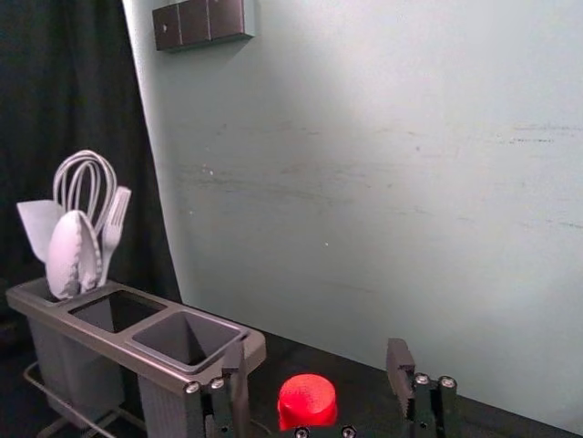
- Of the spot at pixel 158,238 and the spot at pixel 516,348, which sits deeper in the scene?
= spot at pixel 158,238
- Of the spot at pixel 351,300 and the spot at pixel 450,81, which sits deeper in the scene?
= spot at pixel 351,300
- Of the spot at pixel 188,96 and the spot at pixel 340,179, which sits deeper in the scene?
= spot at pixel 188,96
- Could you estimate how far the spot at pixel 356,126 is from the camera, in centimeters? No need to be exact. Number only.
= 69
- Please estimate how far the spot at pixel 188,96 lies from the spot at pixel 158,238. Use centimeters. No need to be exact. Number only.
= 37
